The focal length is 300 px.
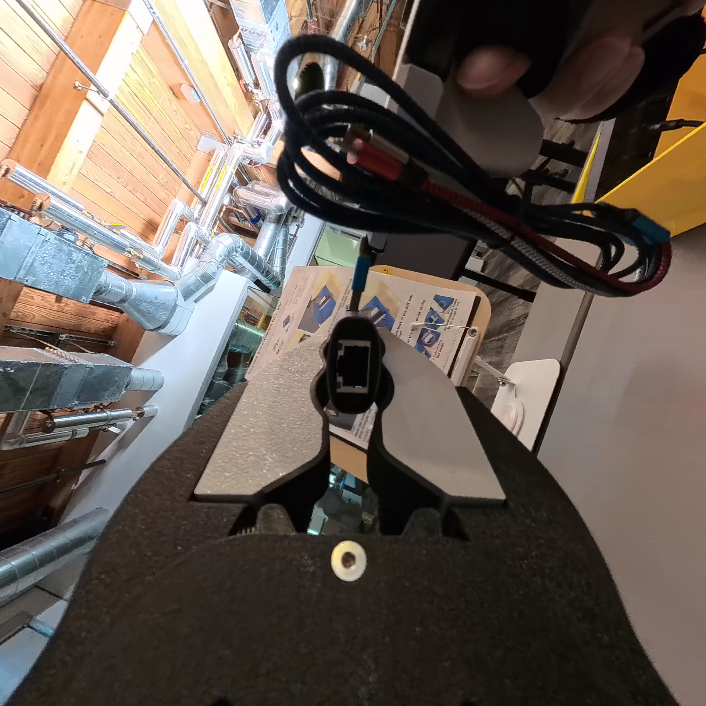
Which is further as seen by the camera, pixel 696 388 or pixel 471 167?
pixel 696 388

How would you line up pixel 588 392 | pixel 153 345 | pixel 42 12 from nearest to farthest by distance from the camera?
pixel 588 392 → pixel 42 12 → pixel 153 345

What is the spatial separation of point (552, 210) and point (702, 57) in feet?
1.39

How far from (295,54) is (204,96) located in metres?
3.39

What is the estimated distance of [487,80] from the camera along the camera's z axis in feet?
0.31

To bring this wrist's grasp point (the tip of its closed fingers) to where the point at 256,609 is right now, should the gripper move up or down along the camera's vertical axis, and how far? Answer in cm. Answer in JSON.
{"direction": "down", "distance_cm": 4.6}

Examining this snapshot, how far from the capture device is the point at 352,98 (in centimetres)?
8.8

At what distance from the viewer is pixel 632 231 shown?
5.39 inches

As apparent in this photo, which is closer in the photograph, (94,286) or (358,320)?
(358,320)

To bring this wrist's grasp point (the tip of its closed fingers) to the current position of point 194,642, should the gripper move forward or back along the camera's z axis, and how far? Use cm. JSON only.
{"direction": "back", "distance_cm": 10.3}

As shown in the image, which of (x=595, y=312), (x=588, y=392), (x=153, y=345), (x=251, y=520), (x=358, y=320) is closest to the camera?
(x=251, y=520)

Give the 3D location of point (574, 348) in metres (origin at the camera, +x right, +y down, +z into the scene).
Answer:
(0.315, -0.007, 0.421)

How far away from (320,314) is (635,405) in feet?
1.47

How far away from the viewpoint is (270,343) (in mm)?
648

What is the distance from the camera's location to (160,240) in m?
2.56

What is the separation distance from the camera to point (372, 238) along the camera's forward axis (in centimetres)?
12.2

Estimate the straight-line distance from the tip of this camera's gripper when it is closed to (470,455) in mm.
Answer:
85

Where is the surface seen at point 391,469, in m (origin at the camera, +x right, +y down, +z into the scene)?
(0.009, 0.027, 0.069)

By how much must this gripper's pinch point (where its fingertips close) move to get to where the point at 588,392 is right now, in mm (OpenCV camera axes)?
(287, 56, 215)

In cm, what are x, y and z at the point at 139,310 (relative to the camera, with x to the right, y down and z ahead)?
(-169.9, -33.8, 235.7)

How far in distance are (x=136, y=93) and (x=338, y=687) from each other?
3519 mm

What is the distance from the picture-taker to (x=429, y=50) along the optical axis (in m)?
0.09

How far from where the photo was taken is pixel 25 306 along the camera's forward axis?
2134 mm

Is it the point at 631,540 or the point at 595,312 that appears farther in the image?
the point at 595,312

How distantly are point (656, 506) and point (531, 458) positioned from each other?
281 millimetres

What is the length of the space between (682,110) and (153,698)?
1.929 ft

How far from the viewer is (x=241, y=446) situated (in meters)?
0.07
